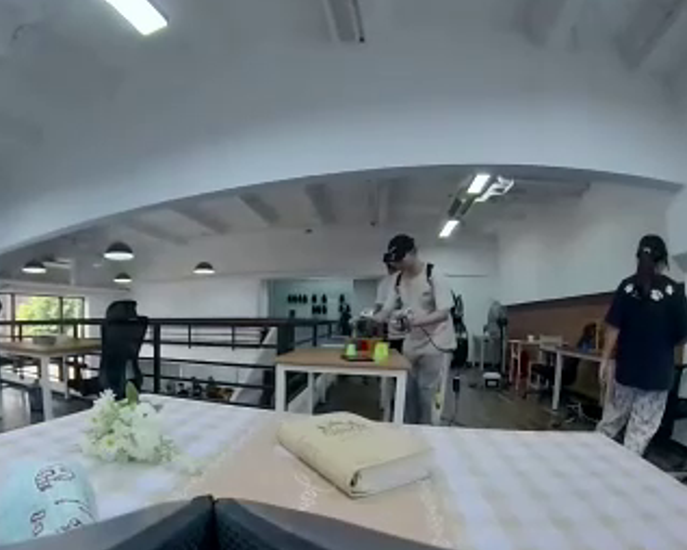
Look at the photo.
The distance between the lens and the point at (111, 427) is 36.2 centimeters.
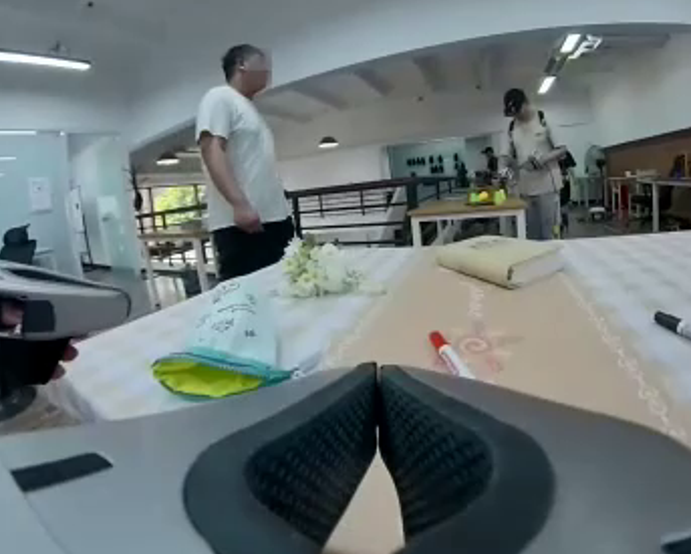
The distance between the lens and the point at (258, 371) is 30.6 centimeters.
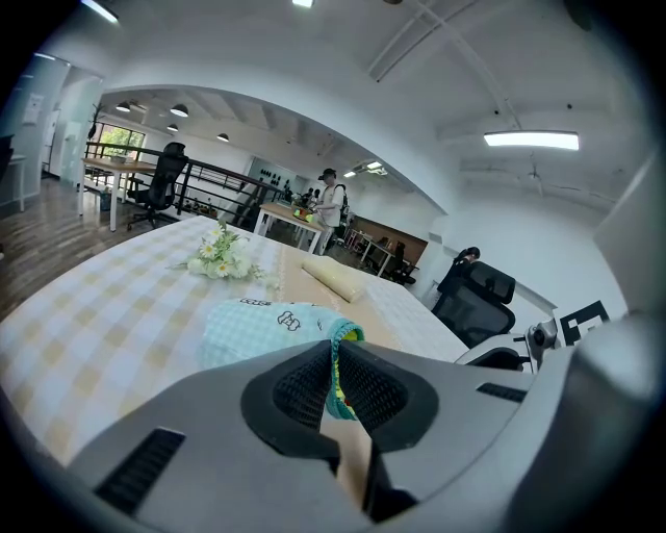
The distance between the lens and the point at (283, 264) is 52.7 centimeters.
